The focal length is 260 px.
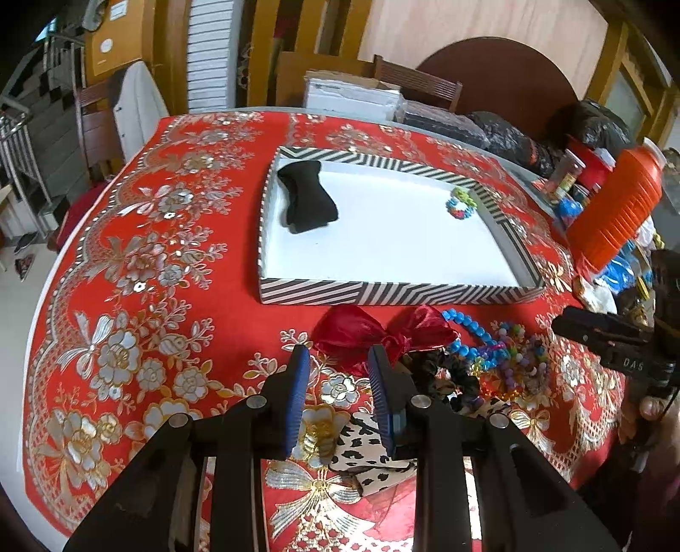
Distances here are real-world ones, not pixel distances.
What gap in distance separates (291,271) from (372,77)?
0.916m

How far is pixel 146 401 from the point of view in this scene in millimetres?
144

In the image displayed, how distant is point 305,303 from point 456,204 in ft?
0.976

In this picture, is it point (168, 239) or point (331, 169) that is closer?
point (168, 239)

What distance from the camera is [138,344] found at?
0.167 m

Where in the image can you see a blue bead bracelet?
(468,336)

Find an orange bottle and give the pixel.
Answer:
(616, 212)

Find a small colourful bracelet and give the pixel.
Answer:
(461, 205)

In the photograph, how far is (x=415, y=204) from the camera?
0.346 m

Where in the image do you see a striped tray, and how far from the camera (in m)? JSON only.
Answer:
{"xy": [383, 294], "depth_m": 0.216}

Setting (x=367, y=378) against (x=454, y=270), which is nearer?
(x=367, y=378)

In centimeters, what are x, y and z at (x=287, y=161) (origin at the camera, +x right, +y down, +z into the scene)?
(-7.2, -17.1, 32.7)

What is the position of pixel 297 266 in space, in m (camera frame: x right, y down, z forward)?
(-0.040, -0.017, 0.243)

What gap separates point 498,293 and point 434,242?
0.102 m

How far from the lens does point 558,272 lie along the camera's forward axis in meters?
0.350

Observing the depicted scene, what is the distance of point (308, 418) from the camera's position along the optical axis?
0.168 m

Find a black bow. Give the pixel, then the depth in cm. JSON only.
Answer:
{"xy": [308, 196], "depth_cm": 26.3}

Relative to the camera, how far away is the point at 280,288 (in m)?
0.195

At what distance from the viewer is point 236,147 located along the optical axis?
0.370m

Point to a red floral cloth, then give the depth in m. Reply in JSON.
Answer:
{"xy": [149, 263], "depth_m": 0.214}

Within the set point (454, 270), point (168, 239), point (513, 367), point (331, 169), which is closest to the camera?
point (513, 367)

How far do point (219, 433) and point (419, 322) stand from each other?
0.573 feet

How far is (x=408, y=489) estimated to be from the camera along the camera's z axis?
137 millimetres
